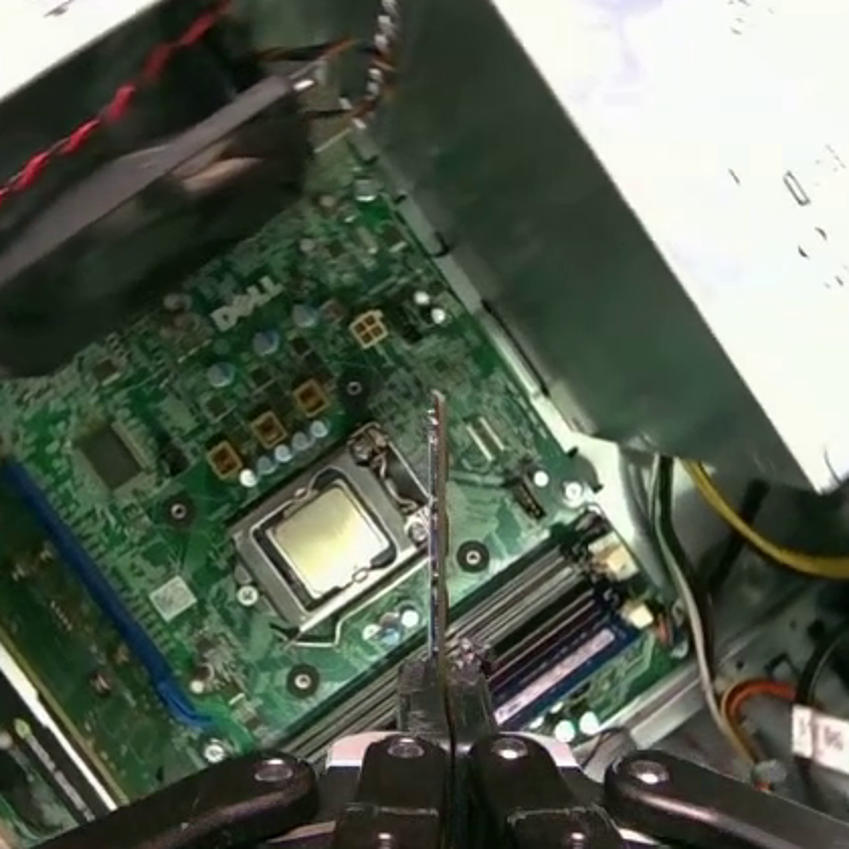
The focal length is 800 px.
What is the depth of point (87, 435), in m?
0.278
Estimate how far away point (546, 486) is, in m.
0.294
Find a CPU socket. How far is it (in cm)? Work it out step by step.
Position in the image: (338, 536)
Edges: (263, 593), (415, 478)
Size in pixels = sqrt((415 - 263)**2 + (593 - 478)**2) = 191 px
Physical size ~ 6.6 cm
Depth = focal length * physical size / size in pixels = 800 * 6.6 / 191 = 27.6 cm
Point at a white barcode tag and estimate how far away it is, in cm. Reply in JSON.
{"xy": [819, 734], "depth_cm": 22.8}
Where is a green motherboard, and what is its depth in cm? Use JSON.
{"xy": [221, 455], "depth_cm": 27.8}
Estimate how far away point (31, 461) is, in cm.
27.7
